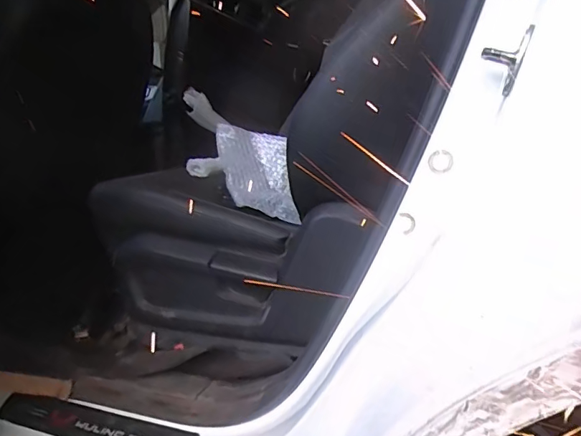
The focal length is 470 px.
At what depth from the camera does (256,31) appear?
1277 millimetres

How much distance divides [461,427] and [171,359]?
54.5cm

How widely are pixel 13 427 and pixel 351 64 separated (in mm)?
858

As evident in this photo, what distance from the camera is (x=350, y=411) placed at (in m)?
0.530

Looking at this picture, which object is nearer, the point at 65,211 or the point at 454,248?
the point at 454,248

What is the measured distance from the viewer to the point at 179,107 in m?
1.144

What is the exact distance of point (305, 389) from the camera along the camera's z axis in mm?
633

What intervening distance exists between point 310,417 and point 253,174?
20.68 inches

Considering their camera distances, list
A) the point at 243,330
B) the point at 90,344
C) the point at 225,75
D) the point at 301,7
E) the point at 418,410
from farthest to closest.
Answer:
the point at 301,7 → the point at 225,75 → the point at 90,344 → the point at 243,330 → the point at 418,410

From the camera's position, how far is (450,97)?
497 millimetres

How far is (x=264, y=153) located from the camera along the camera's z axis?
0.997 metres

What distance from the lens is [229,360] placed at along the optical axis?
0.782 meters

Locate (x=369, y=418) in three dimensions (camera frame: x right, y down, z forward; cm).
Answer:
(8.6, 21.8, 51.4)

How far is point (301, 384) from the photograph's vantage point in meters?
0.635

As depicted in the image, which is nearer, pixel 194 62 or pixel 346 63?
pixel 346 63

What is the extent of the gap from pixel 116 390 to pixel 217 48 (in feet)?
2.659

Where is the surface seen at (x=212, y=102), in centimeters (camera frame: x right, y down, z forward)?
(-20.1, -29.9, 122.0)

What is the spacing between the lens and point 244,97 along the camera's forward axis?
50.46 inches

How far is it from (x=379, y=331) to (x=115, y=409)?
0.539m

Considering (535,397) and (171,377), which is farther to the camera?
(171,377)

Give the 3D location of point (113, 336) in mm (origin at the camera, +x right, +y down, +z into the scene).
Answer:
(-397, 267, 1060)

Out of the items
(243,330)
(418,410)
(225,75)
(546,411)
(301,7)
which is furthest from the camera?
(301,7)

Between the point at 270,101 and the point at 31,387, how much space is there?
0.901 metres
